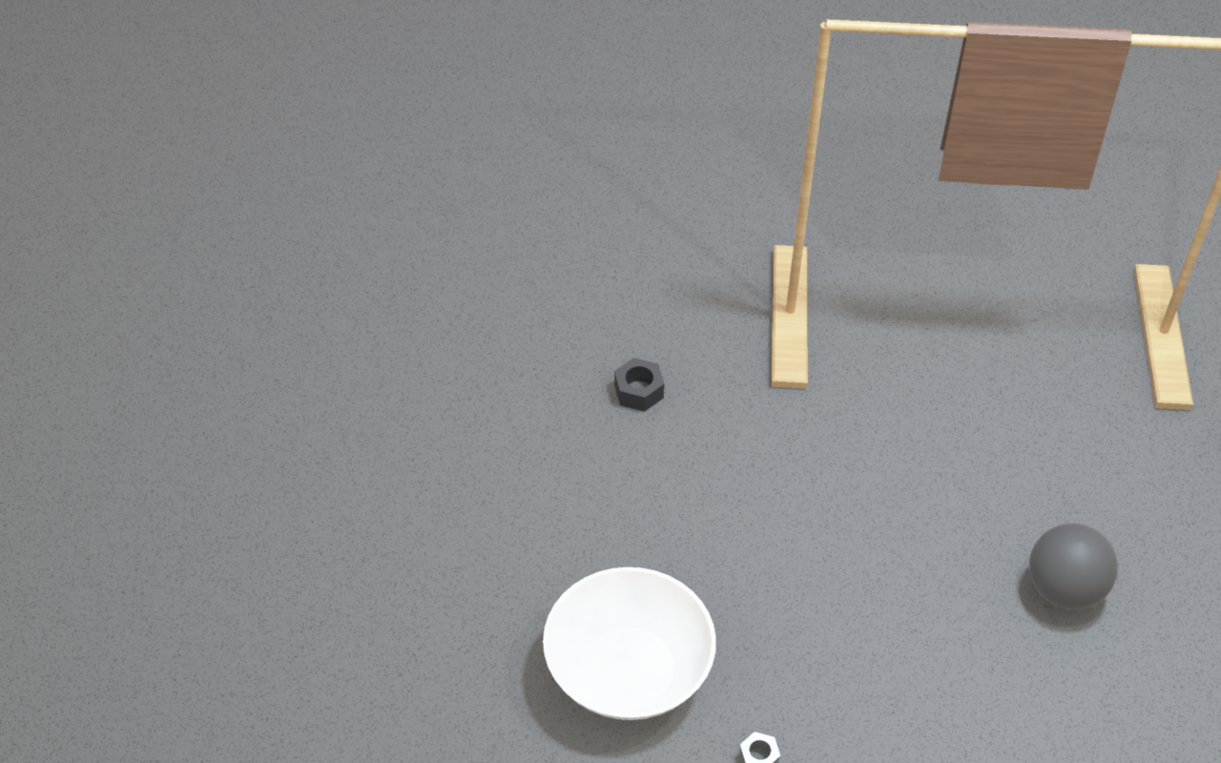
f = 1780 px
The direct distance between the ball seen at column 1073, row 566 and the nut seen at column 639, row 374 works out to 0.40 m.
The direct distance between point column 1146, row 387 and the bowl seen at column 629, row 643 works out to 0.52 m.
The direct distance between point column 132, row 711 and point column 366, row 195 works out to 0.56 m.
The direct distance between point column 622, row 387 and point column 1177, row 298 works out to 0.48 m.
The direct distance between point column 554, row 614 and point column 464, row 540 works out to 0.13 m.
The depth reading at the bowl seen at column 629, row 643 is 1.36 m.
